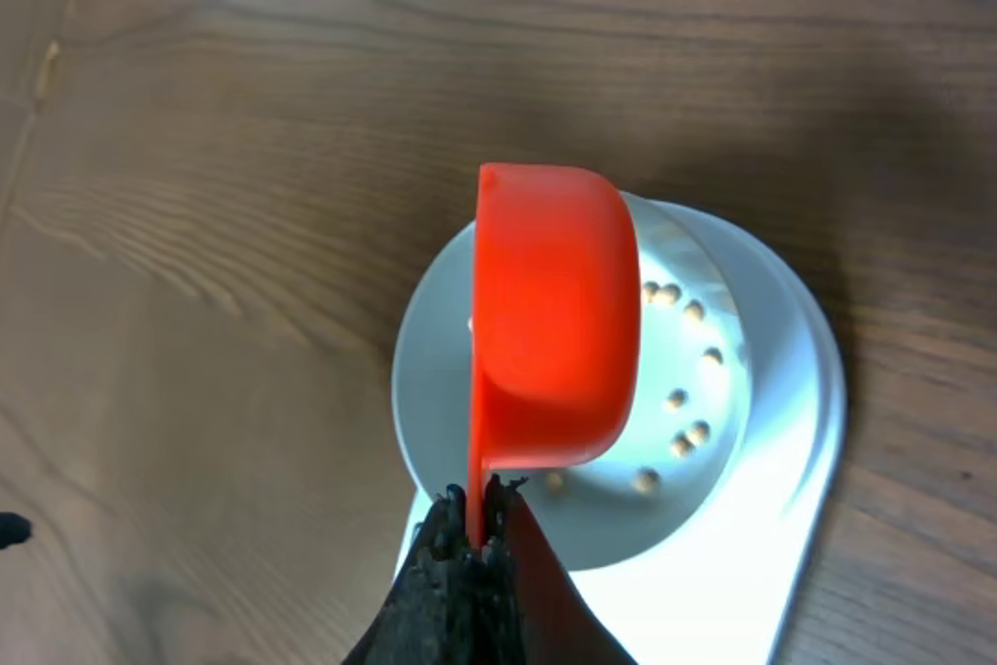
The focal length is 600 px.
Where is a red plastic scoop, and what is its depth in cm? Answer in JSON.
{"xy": [554, 311], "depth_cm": 9.4}
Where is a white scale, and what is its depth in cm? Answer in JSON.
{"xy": [678, 519], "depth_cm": 16.2}
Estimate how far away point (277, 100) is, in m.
0.434
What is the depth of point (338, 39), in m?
0.407
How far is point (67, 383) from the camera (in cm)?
54.7
